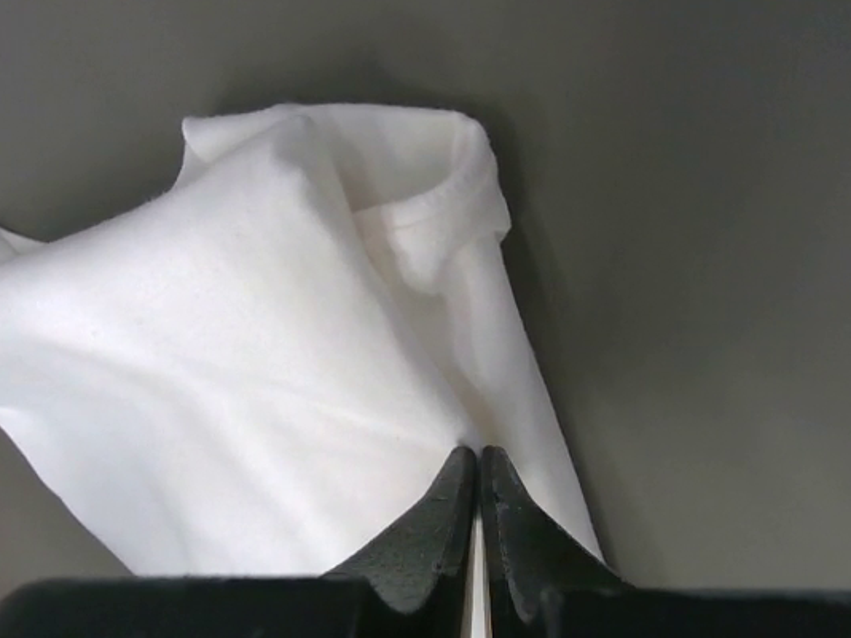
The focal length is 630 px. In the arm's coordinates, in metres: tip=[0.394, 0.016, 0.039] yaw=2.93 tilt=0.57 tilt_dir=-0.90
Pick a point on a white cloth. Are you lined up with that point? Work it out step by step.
White cloth: at (238, 370)
Spot straight below the gripper: (527, 403)
Gap right in the picture ≈ -0.069 m
Gap up in the picture ≈ 0.010 m
Picture right, in the arm's axes = (cos(yaw), sin(yaw)) = (cos(2.93), sin(2.93)) = (-0.978, 0.210)
Picture up, in the arm's axes = (-sin(yaw), cos(yaw)) = (-0.210, -0.978)
Move = gap right × picture right + gap up × picture up = -0.069 × (-0.978, 0.210) + 0.010 × (-0.210, -0.978) = (0.065, -0.024) m
New position = tip + move = (0.394, 0.016) + (0.065, -0.024) = (0.459, -0.008) m
Length of the move = √(0.065² + (-0.024)²) = 0.069 m
Lined up (within 0.02 m)? 0.069 ≥ 0.02, so no
